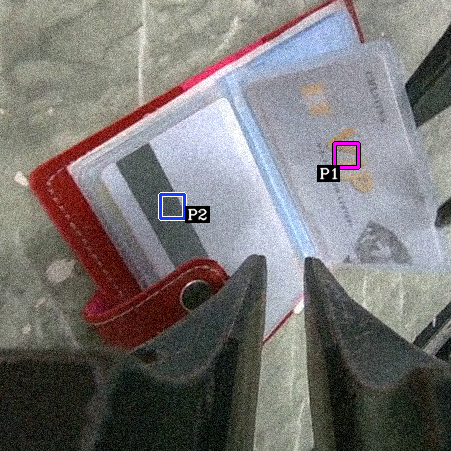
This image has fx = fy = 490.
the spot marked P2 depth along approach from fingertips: 21 mm.
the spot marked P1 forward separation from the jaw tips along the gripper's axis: 39 mm.
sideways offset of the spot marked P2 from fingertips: Left: 40 mm.
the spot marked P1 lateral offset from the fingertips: Right: 18 mm.
